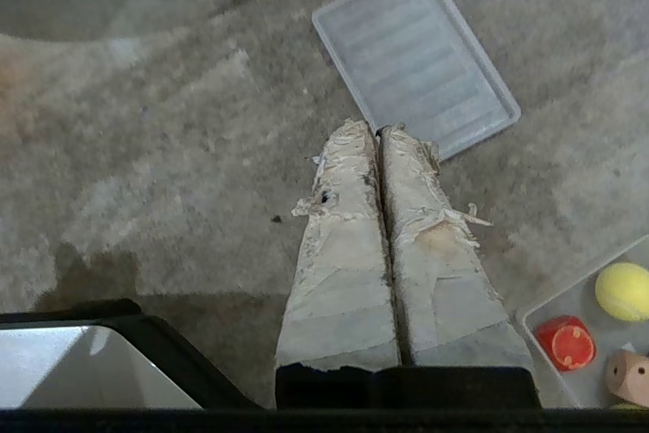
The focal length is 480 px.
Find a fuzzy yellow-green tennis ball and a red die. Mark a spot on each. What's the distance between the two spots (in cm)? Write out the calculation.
Fuzzy yellow-green tennis ball: pixel (626, 283), depth ≈ 52.9 cm
Red die: pixel (564, 335), depth ≈ 52.8 cm
Difference in the image plane ≈ 9.2 cm
Depth difference = 52.9 - 52.8 = 0.1 cm
Straight-line distance = √(difference in the image plane² + depth difference²) = √(9.2² + 0.1²) = 9.2 cm
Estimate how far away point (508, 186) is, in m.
0.617
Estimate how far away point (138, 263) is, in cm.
65.4
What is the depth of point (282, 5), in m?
0.701
